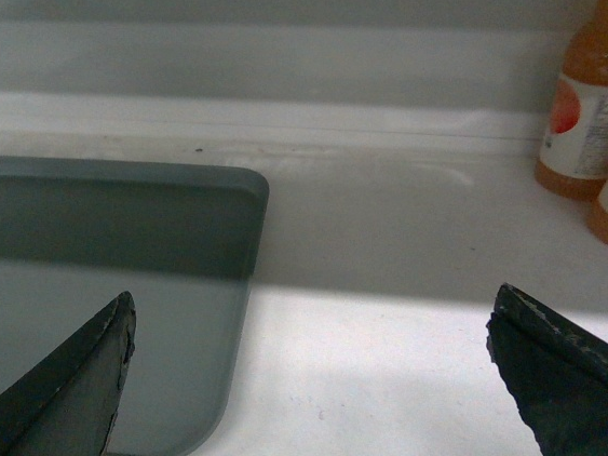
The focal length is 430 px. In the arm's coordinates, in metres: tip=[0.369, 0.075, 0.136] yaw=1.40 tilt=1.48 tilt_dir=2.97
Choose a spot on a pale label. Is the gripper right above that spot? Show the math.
Pale label: at (578, 110)
Going straight down, the gripper lands: below the picture
Offset right in the picture ≈ 0.232 m
Offset up in the picture ≈ 0.255 m
Picture right, in the arm's axes = (cos(yaw), sin(yaw)) = (cos(1.40), sin(1.40)) = (0.170, 0.985)
Picture up, in the arm's axes = (-sin(yaw), cos(yaw)) = (-0.985, 0.170)
Move = offset right * picture right + offset up * picture up = 0.232 * (0.170, 0.985) + 0.255 * (-0.985, 0.170) = (-0.212, 0.272) m
Target = tip + move = (0.369, 0.075) + (-0.212, 0.272) = (0.157, 0.347) m
Length of the move = sqrt((-0.212)^2 + 0.272^2) = 0.345 m
Lined up (within 0.02 m)? 0.345 >= 0.02, so no
